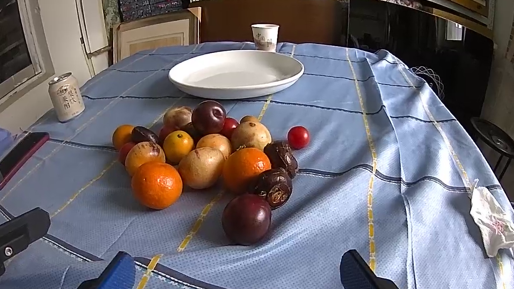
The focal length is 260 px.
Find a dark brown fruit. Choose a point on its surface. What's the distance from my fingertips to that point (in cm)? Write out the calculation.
Where the fingertips would meet: at (241, 252), depth: about 12.9 cm
Dark brown fruit: at (247, 213), depth: about 18.8 cm
Ahead = object depth - fingertip depth = 18.8 - 12.9 = 5.9 cm
Right of the fingertips: about 0.5 cm
Down from the fingertips: about -1.3 cm
Distance = sqrt(ahead^2 + right^2 + down^2) = sqrt(5.9^2 + 0.5^2 + (-1.3)^2) = 6.1 cm
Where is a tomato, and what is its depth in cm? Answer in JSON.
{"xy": [298, 135], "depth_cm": 29.1}
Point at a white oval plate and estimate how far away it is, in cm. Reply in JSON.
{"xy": [235, 73], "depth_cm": 50.8}
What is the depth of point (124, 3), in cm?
138.3
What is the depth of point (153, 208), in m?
0.225
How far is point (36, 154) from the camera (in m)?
0.348
